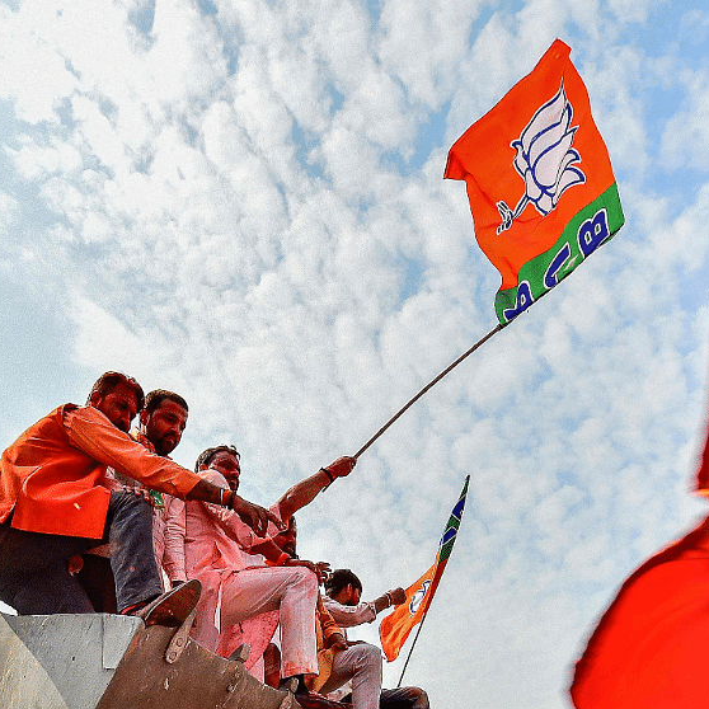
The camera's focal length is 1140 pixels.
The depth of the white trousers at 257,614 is 3.46 meters.
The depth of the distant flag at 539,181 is 4.30 meters.
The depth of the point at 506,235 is 4.39 meters.
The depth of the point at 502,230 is 4.41 meters.
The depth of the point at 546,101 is 4.32 meters.
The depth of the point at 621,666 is 1.44 meters.
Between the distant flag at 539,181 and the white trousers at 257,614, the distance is 2.00 meters.
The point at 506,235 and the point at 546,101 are 0.52 meters apart.
